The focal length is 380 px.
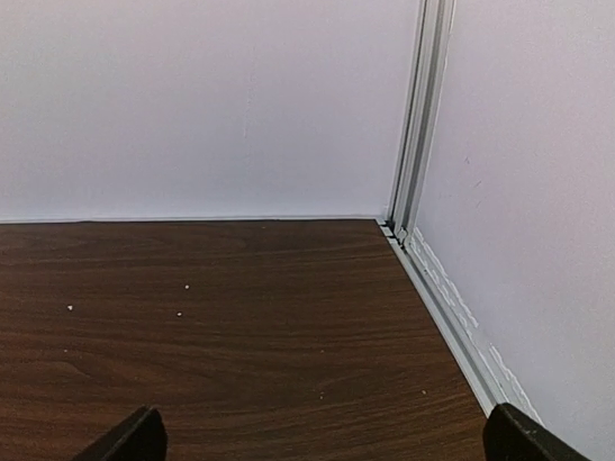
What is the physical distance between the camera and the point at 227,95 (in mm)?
413

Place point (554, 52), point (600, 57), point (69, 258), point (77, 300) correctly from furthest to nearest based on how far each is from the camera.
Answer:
1. point (69, 258)
2. point (77, 300)
3. point (554, 52)
4. point (600, 57)

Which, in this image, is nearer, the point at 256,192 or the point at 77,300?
the point at 77,300

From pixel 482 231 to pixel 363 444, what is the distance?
0.232m

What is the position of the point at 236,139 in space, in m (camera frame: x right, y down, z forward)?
(-0.084, -0.107, 0.439)

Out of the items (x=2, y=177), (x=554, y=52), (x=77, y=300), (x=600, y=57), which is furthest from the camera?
(x=2, y=177)

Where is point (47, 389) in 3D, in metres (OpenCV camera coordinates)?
(-0.192, 0.116, 0.219)

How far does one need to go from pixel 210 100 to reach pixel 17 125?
0.263 metres

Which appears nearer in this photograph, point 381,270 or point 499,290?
point 499,290

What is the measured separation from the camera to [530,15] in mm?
251

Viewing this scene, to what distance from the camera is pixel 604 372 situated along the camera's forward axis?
188 millimetres

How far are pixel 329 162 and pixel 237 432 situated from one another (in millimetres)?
337

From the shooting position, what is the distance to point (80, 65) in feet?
1.198

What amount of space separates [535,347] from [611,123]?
0.597 ft

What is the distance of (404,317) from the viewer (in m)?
0.328

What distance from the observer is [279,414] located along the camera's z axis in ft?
0.767

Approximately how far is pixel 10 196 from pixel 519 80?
2.012 feet

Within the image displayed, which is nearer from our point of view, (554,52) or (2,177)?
(554,52)

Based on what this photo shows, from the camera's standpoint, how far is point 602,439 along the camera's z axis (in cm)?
17.6

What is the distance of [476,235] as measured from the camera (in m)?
0.358

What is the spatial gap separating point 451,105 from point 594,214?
0.232 meters

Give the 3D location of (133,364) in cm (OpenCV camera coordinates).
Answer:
(-13.2, 10.1, 25.5)

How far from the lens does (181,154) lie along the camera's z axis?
1.430 ft
